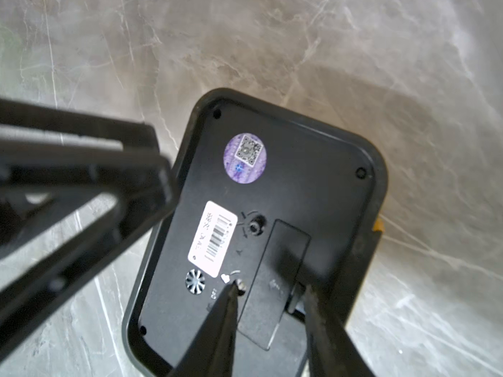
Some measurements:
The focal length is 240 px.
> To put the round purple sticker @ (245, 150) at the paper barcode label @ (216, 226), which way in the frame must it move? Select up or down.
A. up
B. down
B
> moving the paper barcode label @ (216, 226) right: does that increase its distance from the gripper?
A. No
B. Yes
A
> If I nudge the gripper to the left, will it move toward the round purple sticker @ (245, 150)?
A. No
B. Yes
B
